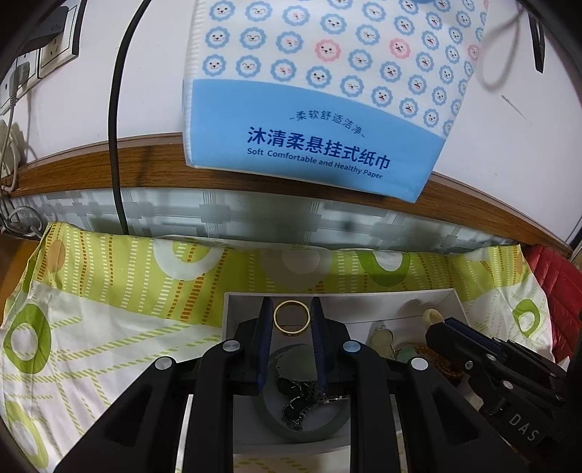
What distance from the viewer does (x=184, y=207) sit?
0.705 ft

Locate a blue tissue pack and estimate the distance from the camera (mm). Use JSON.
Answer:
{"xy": [309, 91], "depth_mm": 83}

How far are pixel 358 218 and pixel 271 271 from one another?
113mm

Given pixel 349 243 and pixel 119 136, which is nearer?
pixel 119 136

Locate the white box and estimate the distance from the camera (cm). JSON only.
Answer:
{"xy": [233, 302], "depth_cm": 13.0}

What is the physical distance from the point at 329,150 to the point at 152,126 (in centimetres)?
16.2

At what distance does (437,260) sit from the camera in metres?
0.223

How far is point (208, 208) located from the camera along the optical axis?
8.57 inches

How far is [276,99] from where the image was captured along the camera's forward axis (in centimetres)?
8.6

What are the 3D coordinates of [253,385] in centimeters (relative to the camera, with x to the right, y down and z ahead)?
(-1.3, 4.6, 6.5)

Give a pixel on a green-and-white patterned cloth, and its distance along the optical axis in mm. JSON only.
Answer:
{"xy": [109, 328], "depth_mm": 124}

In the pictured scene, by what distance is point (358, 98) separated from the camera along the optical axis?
3.34 inches

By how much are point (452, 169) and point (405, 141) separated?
0.150 meters

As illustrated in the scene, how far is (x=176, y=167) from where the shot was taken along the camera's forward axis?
0.148m

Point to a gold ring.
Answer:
[292, 317]

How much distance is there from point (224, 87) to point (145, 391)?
12.4 centimetres

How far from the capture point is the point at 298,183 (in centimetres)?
16.2

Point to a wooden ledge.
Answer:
(109, 156)

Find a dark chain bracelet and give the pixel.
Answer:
(298,404)

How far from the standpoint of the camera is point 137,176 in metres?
0.148

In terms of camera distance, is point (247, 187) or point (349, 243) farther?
point (349, 243)

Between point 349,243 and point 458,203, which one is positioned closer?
point 458,203

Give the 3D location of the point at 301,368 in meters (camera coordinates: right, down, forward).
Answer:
(0.006, 0.078, 0.130)
